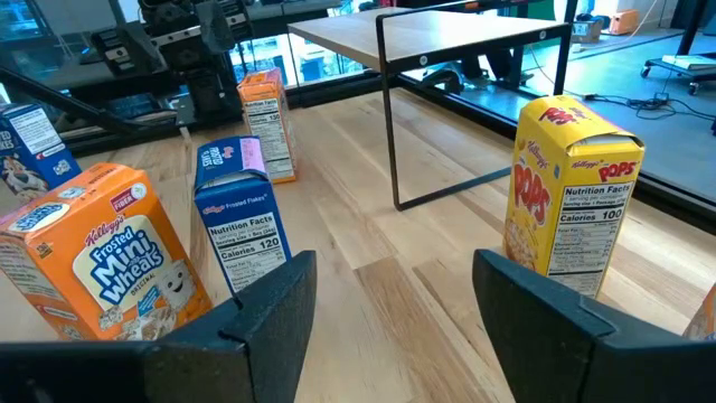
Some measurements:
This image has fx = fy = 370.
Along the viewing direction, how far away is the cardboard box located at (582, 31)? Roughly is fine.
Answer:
405 centimeters
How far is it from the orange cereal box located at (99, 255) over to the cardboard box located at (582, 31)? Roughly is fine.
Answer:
502 centimeters
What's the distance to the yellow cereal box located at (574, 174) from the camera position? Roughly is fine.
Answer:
19 centimeters
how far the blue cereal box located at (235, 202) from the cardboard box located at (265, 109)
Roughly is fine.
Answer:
23 centimeters
